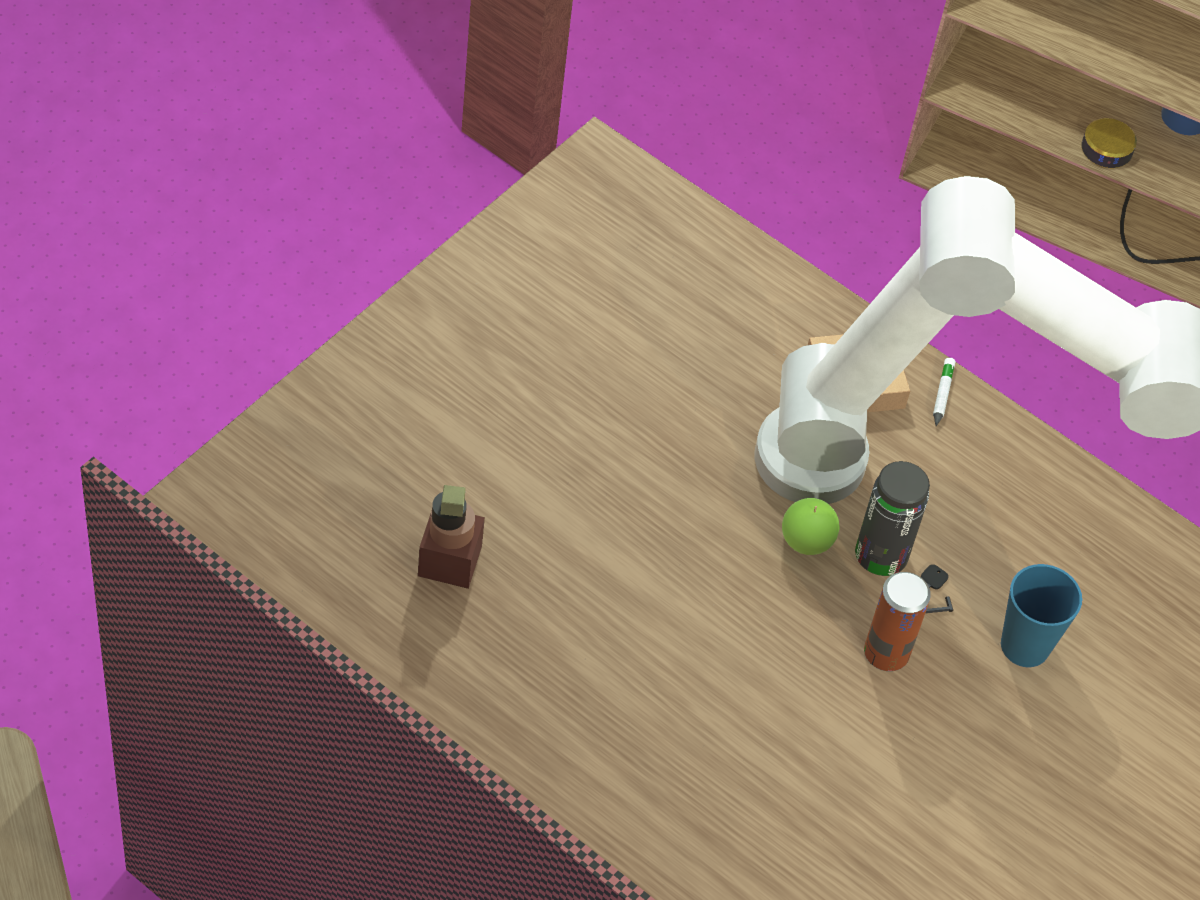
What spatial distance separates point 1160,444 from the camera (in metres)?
4.41

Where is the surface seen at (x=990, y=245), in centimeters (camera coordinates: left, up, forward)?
(-40.9, 21.4, 288.1)

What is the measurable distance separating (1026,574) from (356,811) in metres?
0.80

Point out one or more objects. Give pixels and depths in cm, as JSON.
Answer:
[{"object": "can", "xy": [897, 621], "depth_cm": 302.9}, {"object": "marker", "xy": [943, 390], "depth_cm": 334.3}]

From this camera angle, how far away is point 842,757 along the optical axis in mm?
3049

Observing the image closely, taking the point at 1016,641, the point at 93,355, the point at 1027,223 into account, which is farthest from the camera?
the point at 1027,223

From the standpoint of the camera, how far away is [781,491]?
3235mm

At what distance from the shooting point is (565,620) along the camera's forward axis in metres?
3.12

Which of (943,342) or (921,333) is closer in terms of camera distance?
(921,333)

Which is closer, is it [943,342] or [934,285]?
[934,285]

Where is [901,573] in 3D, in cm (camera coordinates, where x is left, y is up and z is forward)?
(-33.3, -13.6, 303.6)

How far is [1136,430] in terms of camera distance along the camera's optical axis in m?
2.96

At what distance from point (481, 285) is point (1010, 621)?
30.93 inches

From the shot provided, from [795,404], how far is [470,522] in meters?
0.40

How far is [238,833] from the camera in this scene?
3.43 m

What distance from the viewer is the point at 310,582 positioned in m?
3.12

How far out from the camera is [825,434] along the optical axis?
123.70 inches

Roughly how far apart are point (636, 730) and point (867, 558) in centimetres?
35.0
